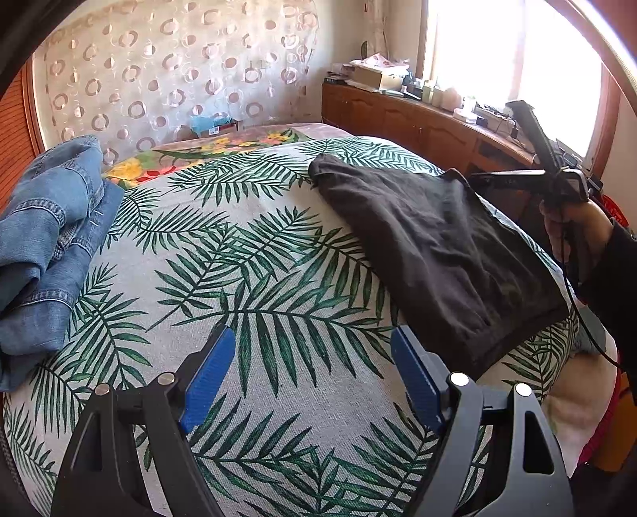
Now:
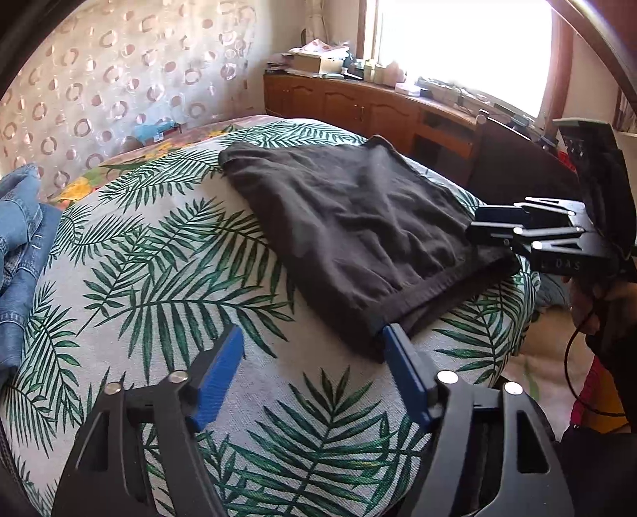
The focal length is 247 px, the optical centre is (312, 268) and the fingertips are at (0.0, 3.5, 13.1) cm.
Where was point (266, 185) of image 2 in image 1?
[372, 208]
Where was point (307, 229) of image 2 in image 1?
[415, 261]
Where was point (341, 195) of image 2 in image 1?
[432, 228]
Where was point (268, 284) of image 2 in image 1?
[374, 307]
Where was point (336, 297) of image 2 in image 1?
[445, 329]
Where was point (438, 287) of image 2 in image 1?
[511, 326]
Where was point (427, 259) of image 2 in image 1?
[505, 300]
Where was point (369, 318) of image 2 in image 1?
[472, 351]
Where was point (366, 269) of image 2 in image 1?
[465, 304]
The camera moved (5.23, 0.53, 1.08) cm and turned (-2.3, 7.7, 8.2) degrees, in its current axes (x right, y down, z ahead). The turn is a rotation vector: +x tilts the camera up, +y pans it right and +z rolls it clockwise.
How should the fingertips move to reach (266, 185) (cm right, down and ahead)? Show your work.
In image 1: (372, 208)
Lens distortion: small
With the camera's turn undone = (372, 208) rotated by (2.3, -7.7, -8.2) degrees = (329, 193)
Shift in x = 329 - 266 = 63 px
Pixels from centre = 329 - 312 = 17 px
Depth = (focal length × move right - pixels from centre × move ahead) / shift = (247 × 5.23 - 17 × 1.08) / 63 = (1291.81 - 18.36) / 63 = 1273.45 / 63 = 20.2 cm
Right of the camera ≈ -4.0 cm
Down from the camera ≈ -7.2 cm
From the fingertips = (right, down, depth) - fingertips = (-4.0, -7.2, 20.2) - (0.0, 3.5, 13.1) = (-4.0, -10.7, 7.1) cm
Between the fingers? no
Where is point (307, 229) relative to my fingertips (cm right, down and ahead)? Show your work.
In image 1: (415, 261)
Lens distortion: small
With the camera's turn undone = (415, 261) rotated by (2.3, -7.7, -8.2) degrees = (376, 240)
Shift in x = 376 - 307 = 69 px
Pixels from centre = 376 - 312 = 64 px
Depth = (focal length × move right - pixels from centre × move ahead) / shift = (247 × 5.23 - 64 × 1.08) / 69 = (1291.81 - 69.12) / 69 = 1222.69 / 69 = 17.7 cm
Right of the camera = (x - centre x) × depth / focal length = (307 - 312) × 17.7 / 247 = -0.4 cm
Down from the camera = (y - centre y) × depth / focal length = (229 - 268) × 17.7 / 247 = -2.8 cm
From the fingertips = (right, down, depth) - fingertips = (-0.4, -2.8, 17.7) - (0.0, 3.5, 13.1) = (-0.4, -6.3, 4.6) cm
Between the fingers? no
